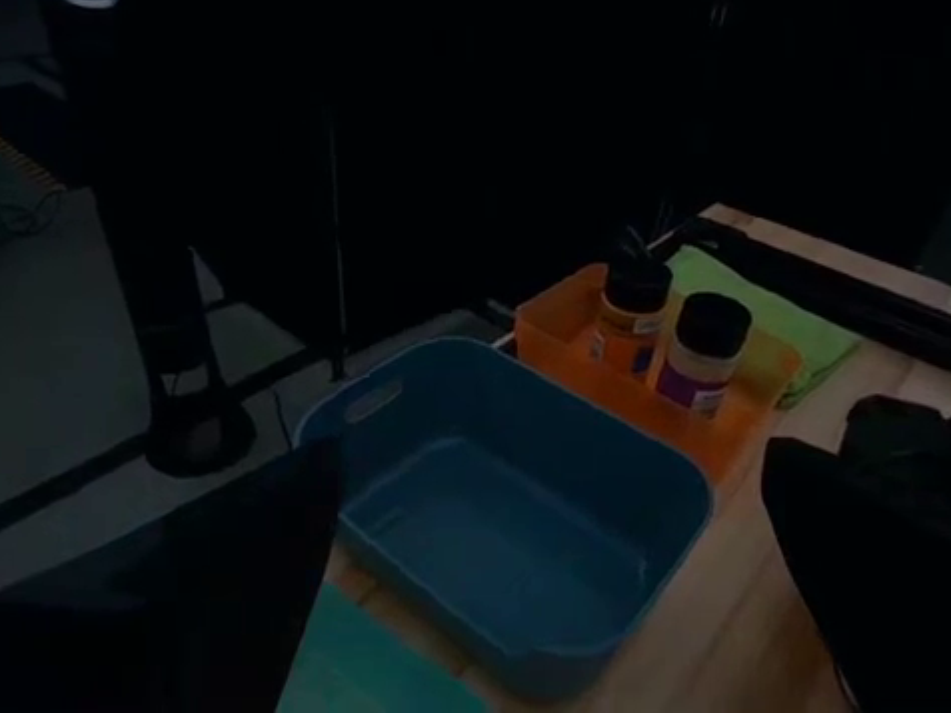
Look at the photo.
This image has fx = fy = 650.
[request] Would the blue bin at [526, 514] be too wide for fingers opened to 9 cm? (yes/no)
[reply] Yes.
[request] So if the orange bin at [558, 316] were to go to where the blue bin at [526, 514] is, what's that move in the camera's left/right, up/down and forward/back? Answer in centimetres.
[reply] 3.0 to the left, 13.5 down, 10.5 back
